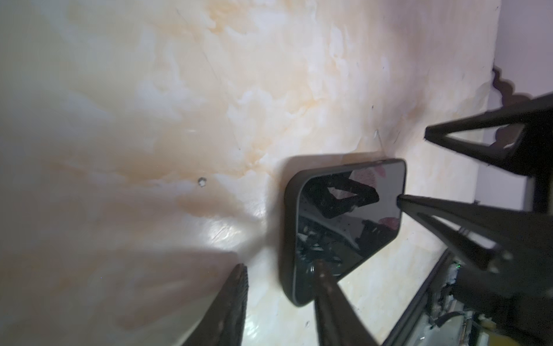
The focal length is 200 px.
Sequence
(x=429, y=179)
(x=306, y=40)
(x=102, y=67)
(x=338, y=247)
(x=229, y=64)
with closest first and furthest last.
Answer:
1. (x=102, y=67)
2. (x=229, y=64)
3. (x=306, y=40)
4. (x=338, y=247)
5. (x=429, y=179)

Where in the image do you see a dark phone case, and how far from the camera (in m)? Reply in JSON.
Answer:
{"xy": [289, 240], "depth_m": 0.108}

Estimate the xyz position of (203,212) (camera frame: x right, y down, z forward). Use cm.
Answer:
(-3.1, 1.5, 8.4)

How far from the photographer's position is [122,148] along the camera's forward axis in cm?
6.4

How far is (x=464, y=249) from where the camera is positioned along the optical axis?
0.143 meters

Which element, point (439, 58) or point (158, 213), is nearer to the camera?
point (158, 213)

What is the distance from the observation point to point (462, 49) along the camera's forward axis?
0.284 meters

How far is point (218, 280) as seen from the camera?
0.094 meters

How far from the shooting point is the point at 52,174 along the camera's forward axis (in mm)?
56

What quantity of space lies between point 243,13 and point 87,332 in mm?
122

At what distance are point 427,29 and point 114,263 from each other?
0.979ft

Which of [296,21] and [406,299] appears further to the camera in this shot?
[406,299]

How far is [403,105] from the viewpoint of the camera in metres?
0.186

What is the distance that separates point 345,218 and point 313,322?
7.7cm

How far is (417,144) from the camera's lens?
22.3 centimetres

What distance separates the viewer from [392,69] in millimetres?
162

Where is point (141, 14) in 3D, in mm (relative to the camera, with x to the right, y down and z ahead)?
(-43, -47, 61)

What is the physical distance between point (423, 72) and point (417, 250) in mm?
219
